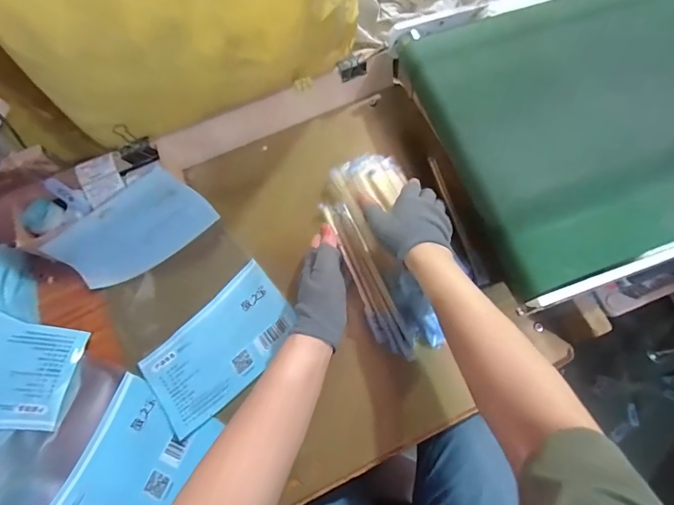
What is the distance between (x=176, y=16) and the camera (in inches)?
14.36

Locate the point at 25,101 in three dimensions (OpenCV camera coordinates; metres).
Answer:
(-0.606, -0.299, 0.832)

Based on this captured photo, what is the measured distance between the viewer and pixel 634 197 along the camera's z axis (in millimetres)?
405

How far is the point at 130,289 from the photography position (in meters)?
0.554

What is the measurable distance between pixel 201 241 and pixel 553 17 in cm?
59.4

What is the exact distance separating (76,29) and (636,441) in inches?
48.39

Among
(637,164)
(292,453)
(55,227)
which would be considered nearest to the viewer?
(292,453)

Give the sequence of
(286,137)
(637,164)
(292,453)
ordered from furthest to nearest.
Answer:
(286,137)
(637,164)
(292,453)

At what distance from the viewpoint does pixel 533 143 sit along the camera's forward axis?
17.60 inches

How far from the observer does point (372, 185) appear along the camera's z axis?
0.503 m

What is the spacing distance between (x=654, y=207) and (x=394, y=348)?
343 millimetres

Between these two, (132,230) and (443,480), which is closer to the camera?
(443,480)

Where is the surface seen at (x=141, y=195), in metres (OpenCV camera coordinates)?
(-0.253, -0.075, 0.536)

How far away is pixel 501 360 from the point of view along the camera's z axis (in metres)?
0.312

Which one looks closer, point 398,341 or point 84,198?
point 398,341

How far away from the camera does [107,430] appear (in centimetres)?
49.5

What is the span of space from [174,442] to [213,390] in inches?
2.73

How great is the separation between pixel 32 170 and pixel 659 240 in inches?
30.08

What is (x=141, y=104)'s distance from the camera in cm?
51.1

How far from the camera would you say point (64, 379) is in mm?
501

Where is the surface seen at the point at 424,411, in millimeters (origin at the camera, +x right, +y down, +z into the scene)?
(109, 195, 457)

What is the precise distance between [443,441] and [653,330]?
74.0 cm
